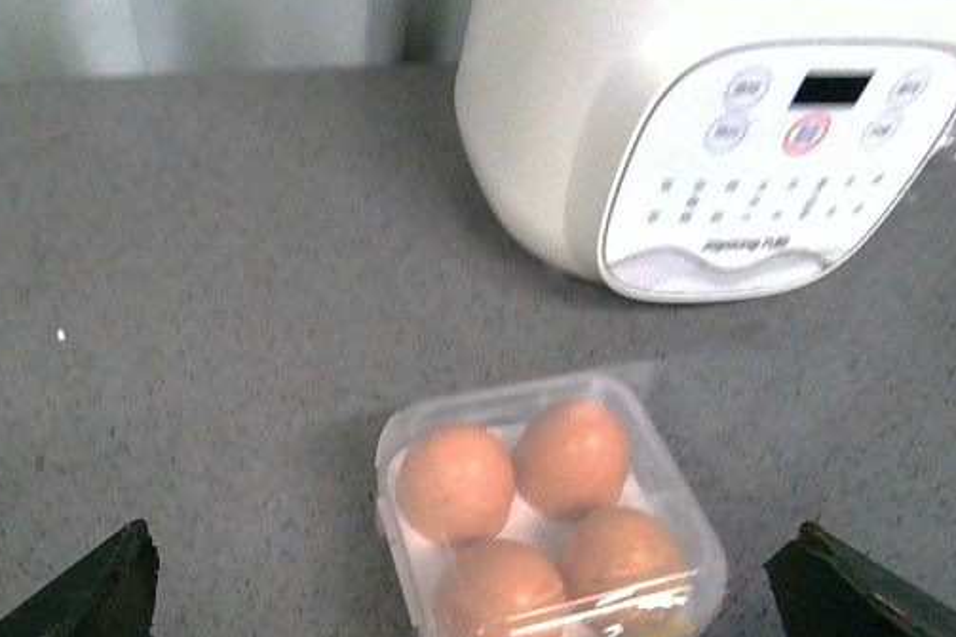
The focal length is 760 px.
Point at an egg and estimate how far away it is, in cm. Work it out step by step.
Pixel: (574, 451)
Edge pixels: (516, 477), (628, 440)
Size in pixels = sqrt((628 - 516)^2 + (477 - 440)^2) = 118 px
Real size: about 4.1 cm
Depth = focal length * real size / size in pixels = 760 * 4.1 / 118 = 26.4 cm
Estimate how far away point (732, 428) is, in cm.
35.4
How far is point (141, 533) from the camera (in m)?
0.096
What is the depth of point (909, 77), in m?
0.299
